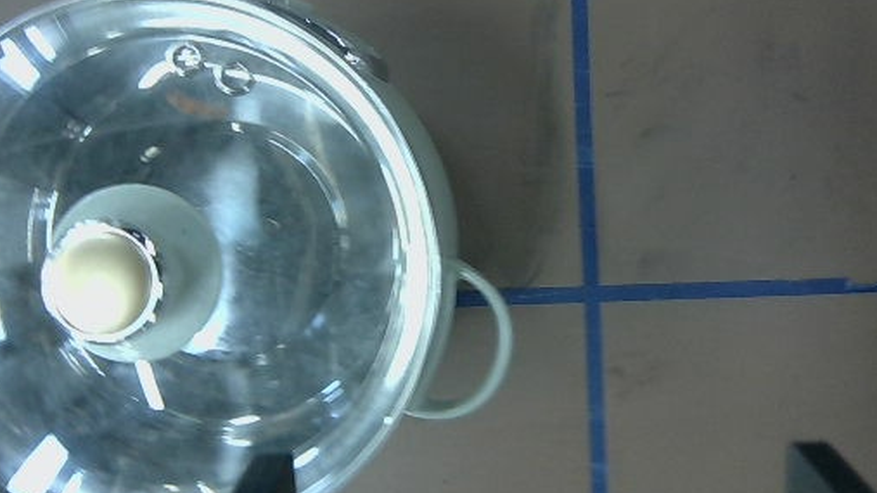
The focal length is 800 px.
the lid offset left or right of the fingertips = Left 12.5cm.
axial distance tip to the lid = 14.6cm.
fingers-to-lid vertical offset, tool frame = Up 0.5cm.
